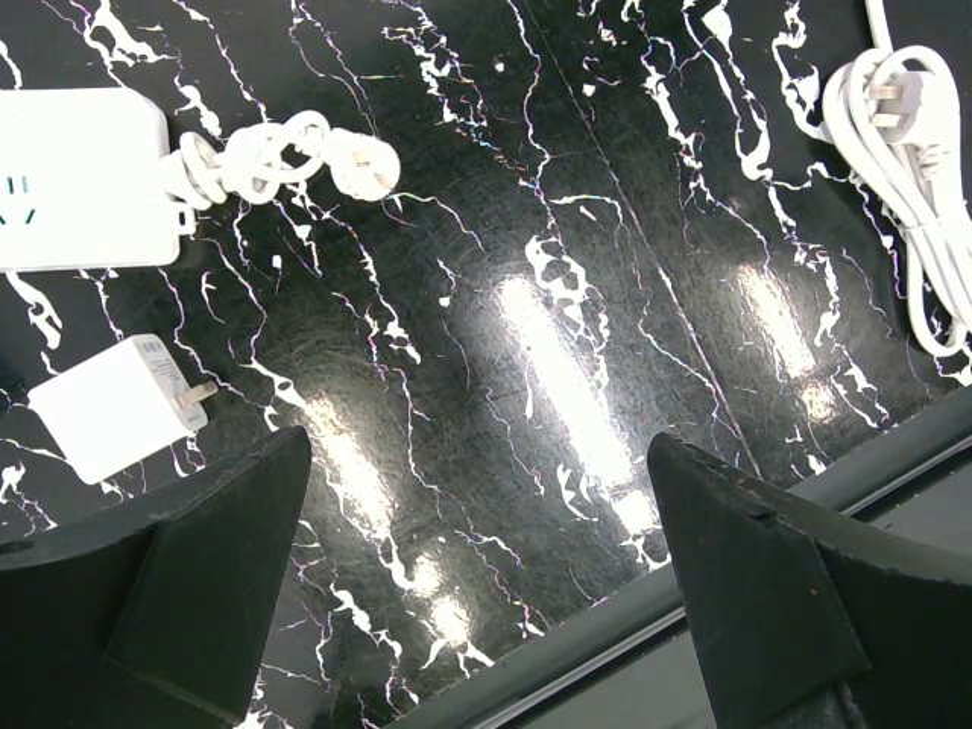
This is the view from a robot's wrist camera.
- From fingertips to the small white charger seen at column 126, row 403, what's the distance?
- That's about 0.215 metres.
